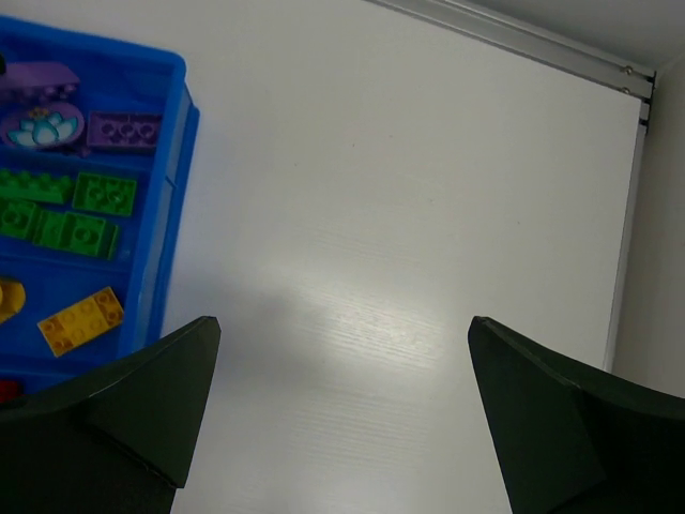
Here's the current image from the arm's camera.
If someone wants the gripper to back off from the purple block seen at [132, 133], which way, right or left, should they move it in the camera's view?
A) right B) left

A

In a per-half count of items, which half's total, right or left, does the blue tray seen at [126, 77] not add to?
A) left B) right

B

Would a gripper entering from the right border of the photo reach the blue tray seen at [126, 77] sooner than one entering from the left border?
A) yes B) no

B

